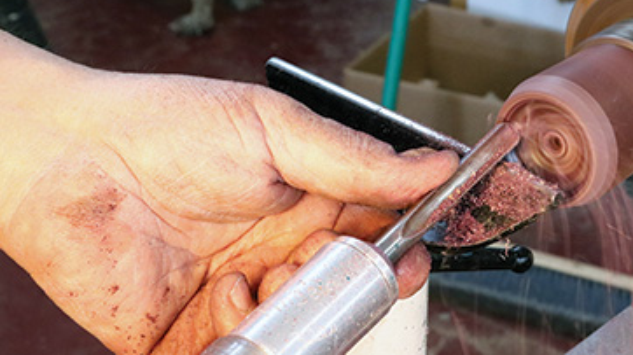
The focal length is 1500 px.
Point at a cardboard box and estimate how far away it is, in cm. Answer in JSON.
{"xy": [457, 69], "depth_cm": 212.6}
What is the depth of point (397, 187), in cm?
97.9
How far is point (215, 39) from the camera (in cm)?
245.9
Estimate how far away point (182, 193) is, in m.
1.035
